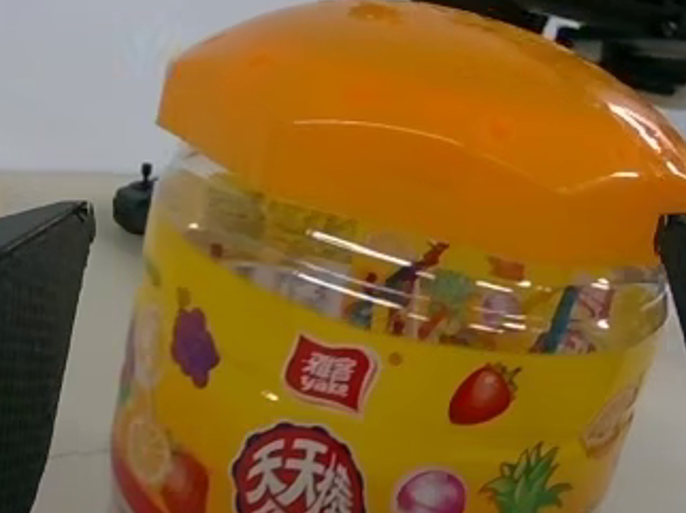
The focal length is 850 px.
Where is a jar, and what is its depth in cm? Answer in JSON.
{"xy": [361, 480], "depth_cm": 15.9}
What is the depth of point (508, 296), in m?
0.154
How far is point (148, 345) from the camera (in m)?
0.183
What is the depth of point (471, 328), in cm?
15.4
